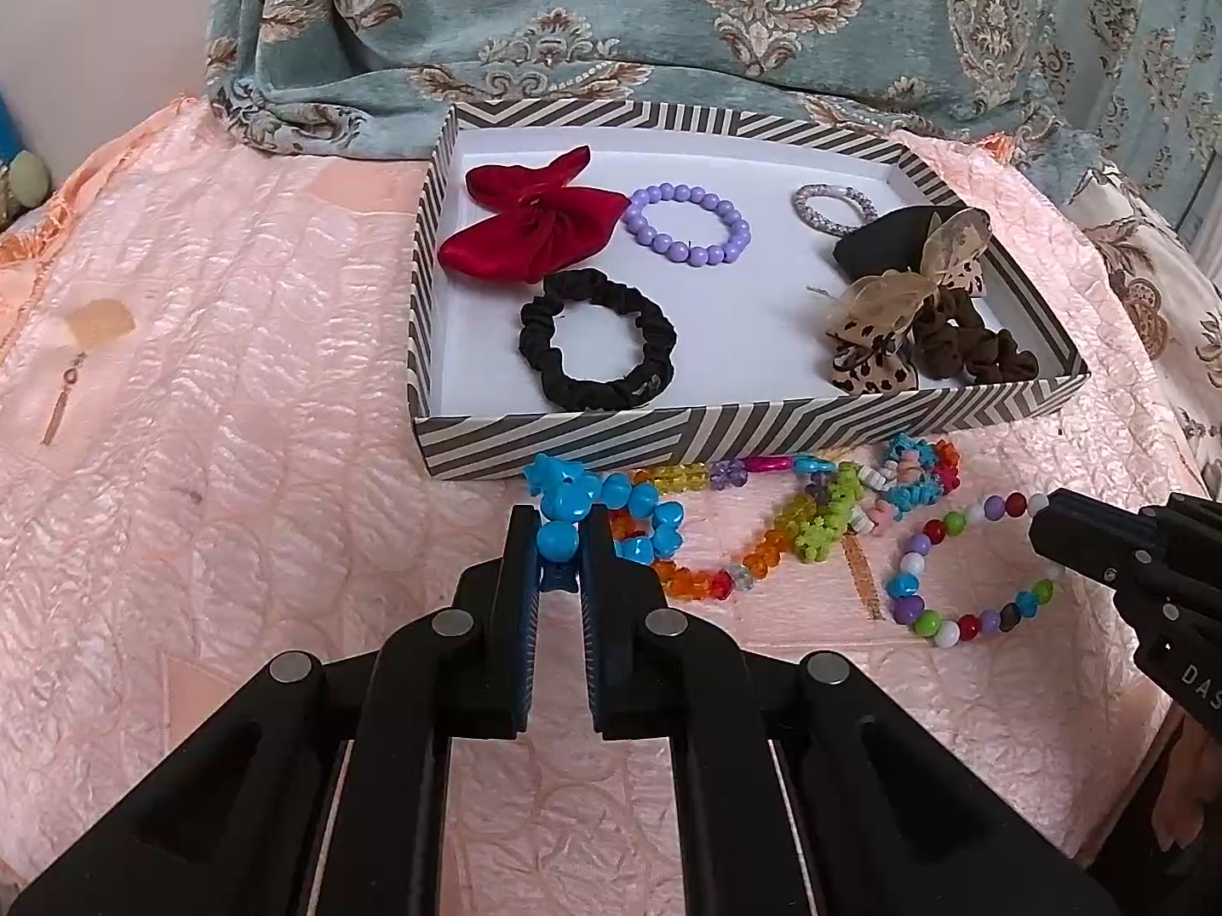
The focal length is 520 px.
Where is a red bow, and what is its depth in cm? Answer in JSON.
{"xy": [549, 223], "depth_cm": 21.8}
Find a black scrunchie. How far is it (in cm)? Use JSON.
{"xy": [582, 284], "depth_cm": 21.0}
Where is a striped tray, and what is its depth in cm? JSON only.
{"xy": [492, 446], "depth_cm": 14.9}
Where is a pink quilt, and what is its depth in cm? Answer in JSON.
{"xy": [157, 473], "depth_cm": 14.0}
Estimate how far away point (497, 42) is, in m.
0.34
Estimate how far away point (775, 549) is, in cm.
15.5
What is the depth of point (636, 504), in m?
0.15
